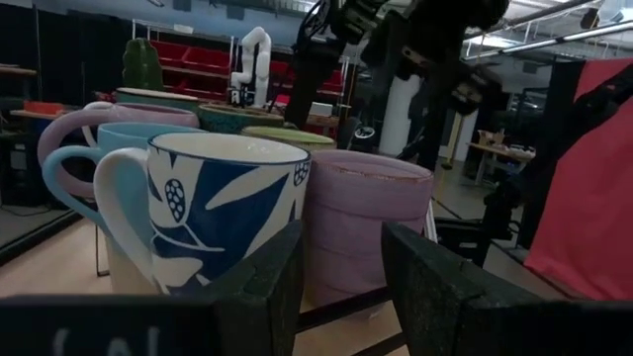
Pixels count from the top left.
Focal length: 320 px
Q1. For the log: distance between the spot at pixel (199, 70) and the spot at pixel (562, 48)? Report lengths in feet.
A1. about 16.4 ft

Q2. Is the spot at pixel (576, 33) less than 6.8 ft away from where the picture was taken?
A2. no

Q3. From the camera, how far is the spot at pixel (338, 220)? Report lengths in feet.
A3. about 0.6 ft

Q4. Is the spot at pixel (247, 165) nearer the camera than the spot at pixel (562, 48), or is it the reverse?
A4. the spot at pixel (247, 165)

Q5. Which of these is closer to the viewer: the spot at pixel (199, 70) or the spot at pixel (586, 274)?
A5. the spot at pixel (586, 274)

